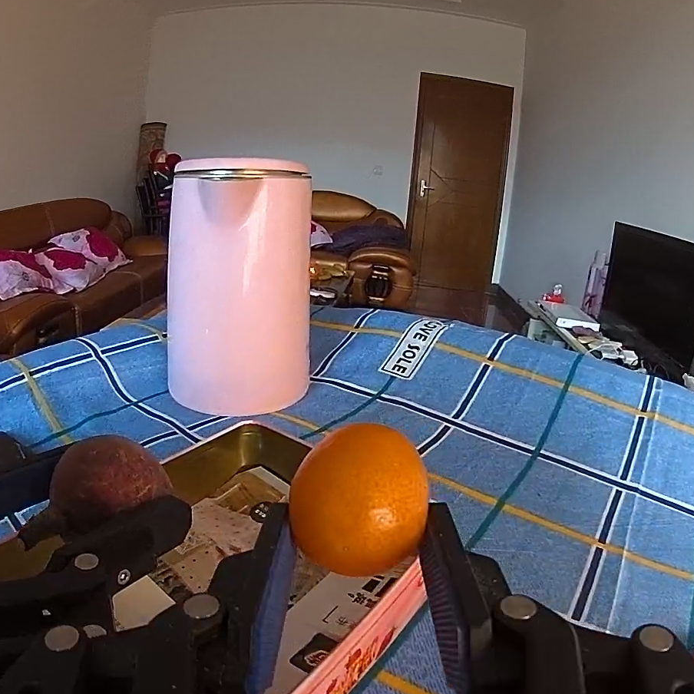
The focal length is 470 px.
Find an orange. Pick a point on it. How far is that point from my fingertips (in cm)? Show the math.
Where the fingertips would meet: at (358, 524), depth ~ 12.9 cm
Orange: at (358, 494), depth ~ 10.5 cm
Forward = object depth - fingertip depth = 10.5 - 12.9 = -2.4 cm
Right of the fingertips ~ 0.0 cm
Down from the fingertips ~ -1.4 cm
Distance = sqrt(forward**2 + right**2 + down**2) = sqrt((-2.4)**2 + 0.0**2 + (-1.4)**2) = 2.8 cm
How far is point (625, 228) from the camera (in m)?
1.736
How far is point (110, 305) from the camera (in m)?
2.234
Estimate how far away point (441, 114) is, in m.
3.718
